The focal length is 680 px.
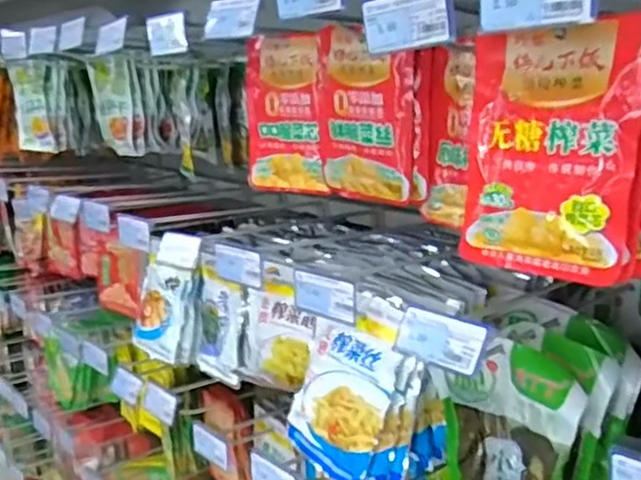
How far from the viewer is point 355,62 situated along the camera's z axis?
609mm

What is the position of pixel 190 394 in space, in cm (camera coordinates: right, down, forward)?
(-20.8, 24.9, 107.9)

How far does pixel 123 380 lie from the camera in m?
1.005

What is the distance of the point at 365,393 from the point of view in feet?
2.065

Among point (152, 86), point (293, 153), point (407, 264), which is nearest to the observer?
point (293, 153)

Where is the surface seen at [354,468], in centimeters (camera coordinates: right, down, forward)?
(3.2, 21.8, 63.4)

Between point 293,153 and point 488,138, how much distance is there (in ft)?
0.885

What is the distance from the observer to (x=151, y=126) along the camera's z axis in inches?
42.48

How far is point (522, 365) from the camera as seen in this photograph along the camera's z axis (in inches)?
22.07

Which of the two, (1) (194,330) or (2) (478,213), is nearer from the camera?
(2) (478,213)

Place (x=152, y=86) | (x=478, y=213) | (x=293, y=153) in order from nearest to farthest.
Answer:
1. (x=478, y=213)
2. (x=293, y=153)
3. (x=152, y=86)

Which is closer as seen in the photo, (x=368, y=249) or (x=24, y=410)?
(x=368, y=249)

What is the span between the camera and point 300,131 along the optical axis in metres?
0.695

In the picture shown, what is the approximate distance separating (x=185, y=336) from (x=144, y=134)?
354 millimetres

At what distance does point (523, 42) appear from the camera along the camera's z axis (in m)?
0.458

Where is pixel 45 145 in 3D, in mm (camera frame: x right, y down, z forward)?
(-501, -171, 1238)

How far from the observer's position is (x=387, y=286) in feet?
2.362

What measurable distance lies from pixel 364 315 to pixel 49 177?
114.5 cm

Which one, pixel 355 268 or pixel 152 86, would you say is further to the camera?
pixel 152 86

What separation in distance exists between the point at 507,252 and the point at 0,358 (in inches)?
77.70

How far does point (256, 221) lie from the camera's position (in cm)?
108.7

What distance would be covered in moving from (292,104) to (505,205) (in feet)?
0.956

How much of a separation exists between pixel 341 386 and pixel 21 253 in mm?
1100
